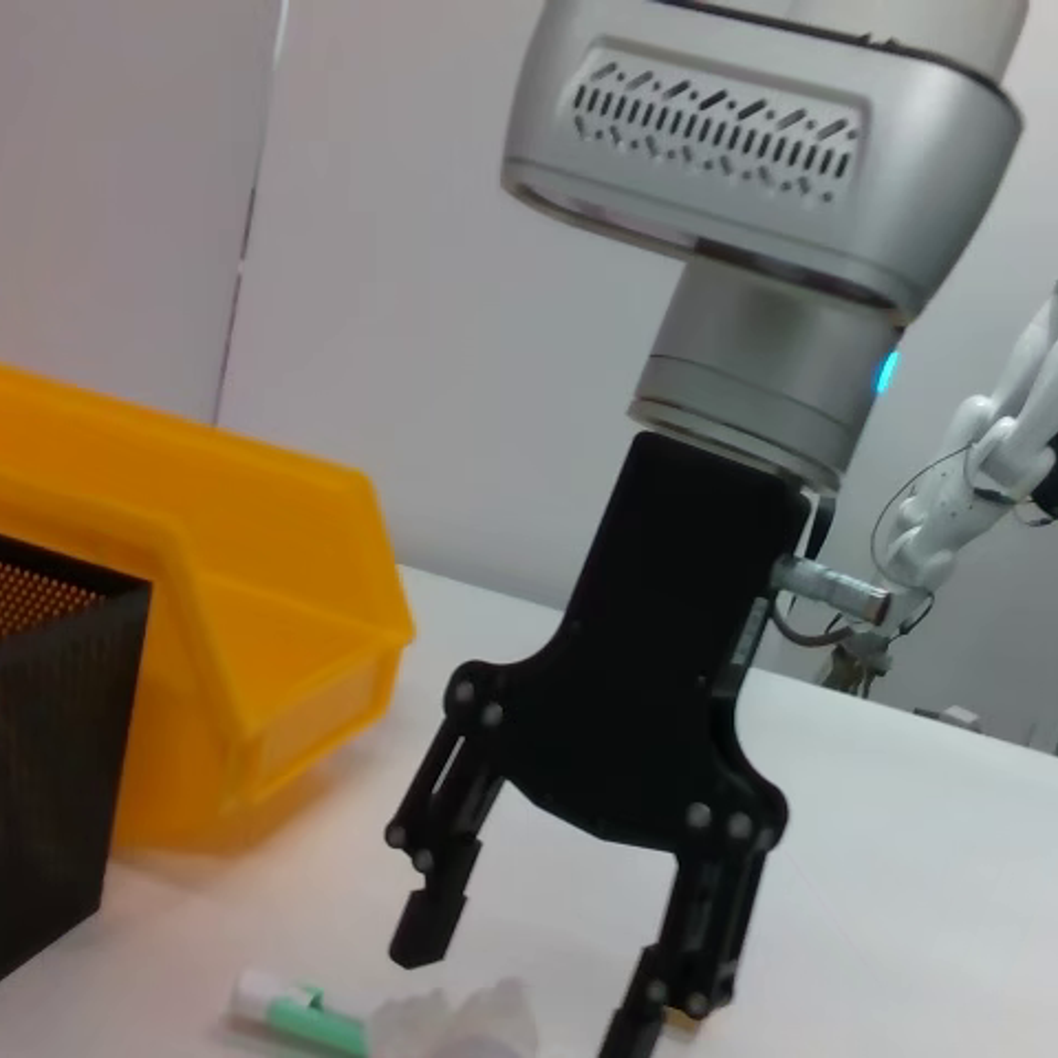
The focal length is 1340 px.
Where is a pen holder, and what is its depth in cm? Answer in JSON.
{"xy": [40, 629], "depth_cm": 34.6}
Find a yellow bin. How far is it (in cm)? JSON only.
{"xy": [281, 618], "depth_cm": 55.3}
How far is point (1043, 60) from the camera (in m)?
2.513
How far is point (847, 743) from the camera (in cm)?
73.1
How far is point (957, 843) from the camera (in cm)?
63.5
